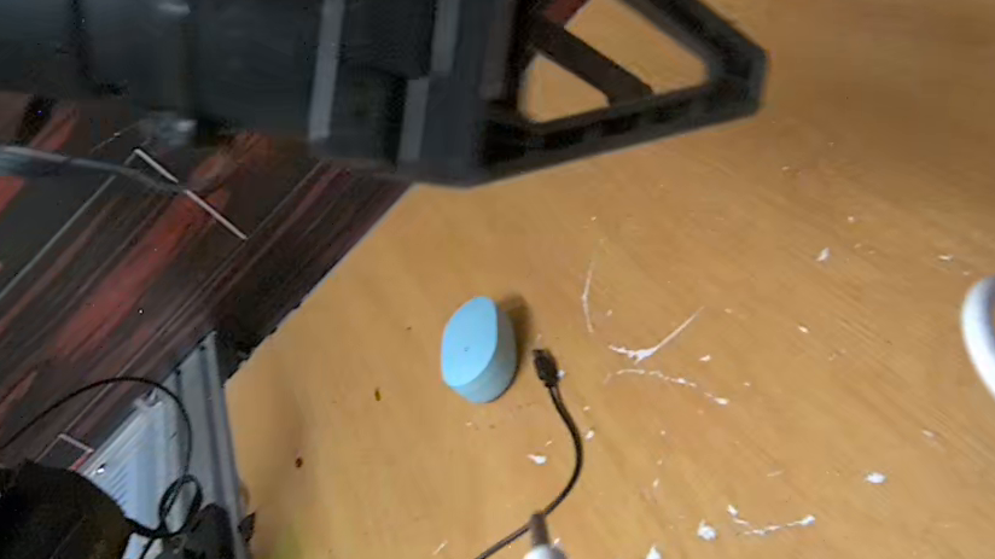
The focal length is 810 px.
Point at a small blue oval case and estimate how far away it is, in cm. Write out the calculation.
Position in the image: (481, 341)
Edge pixels: (479, 297), (479, 402)
Size in pixels = 402 - 297 = 105 px
True size ≈ 5.8 cm
Depth = focal length * true size / size in pixels = 810 * 5.8 / 105 = 44.7 cm
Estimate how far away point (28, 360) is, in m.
0.67
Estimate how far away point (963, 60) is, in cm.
39.6
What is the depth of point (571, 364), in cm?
43.3
